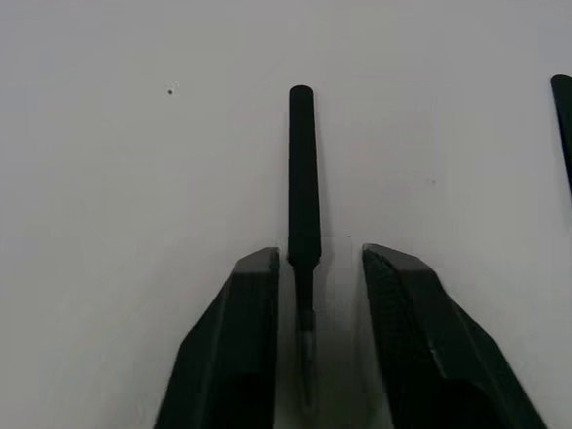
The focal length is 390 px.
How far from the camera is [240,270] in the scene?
3.07 inches

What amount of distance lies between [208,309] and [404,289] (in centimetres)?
3.6

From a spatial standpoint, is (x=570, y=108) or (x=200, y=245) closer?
(x=200, y=245)

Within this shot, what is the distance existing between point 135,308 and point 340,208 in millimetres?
60

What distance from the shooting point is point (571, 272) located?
9.9 centimetres

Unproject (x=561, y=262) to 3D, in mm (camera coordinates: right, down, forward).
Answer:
(73, 13, 100)

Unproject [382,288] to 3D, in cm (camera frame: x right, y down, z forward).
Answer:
(2.1, 1.6, 8.2)

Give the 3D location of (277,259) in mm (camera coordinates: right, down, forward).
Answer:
(-2, 11, 92)

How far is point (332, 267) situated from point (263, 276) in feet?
0.10

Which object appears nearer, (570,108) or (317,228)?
(317,228)

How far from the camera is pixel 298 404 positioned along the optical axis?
0.08 meters

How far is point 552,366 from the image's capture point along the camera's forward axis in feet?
0.28

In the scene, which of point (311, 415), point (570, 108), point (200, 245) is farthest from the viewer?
point (570, 108)

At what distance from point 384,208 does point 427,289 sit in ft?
0.14

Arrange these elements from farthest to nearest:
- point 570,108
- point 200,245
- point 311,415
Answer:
point 570,108
point 200,245
point 311,415

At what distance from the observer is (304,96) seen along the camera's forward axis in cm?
13.5

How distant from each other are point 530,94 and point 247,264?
0.12 meters

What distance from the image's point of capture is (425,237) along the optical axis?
0.10 meters

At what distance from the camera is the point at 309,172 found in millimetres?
116

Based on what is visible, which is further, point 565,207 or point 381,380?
point 565,207

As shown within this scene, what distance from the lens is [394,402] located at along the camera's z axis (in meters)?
0.07

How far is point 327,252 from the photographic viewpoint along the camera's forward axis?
10.3cm

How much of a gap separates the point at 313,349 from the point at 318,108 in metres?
0.08
